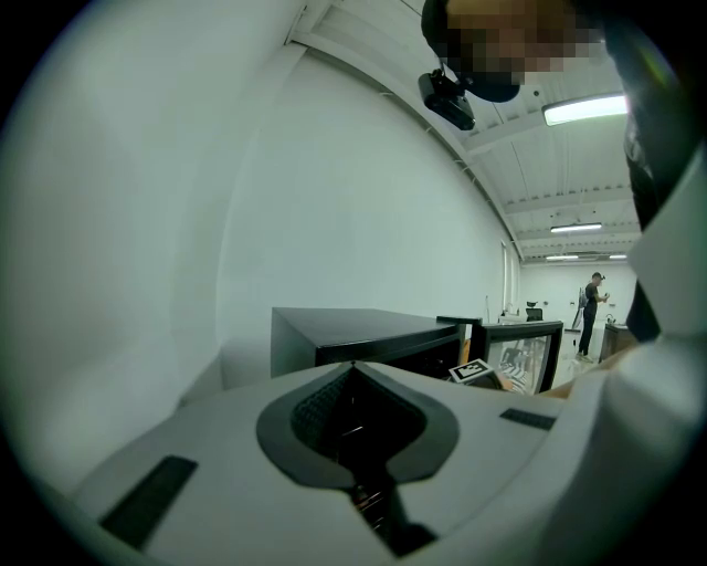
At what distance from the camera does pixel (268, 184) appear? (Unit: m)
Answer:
0.562 m.
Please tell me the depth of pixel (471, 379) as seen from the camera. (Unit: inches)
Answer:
8.0 in.
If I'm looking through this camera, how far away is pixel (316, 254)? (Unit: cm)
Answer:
67.8 cm.
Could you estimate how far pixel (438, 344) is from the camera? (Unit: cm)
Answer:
27.5 cm.
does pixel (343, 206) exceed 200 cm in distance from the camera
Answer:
No.
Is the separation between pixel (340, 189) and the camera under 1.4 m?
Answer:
Yes.
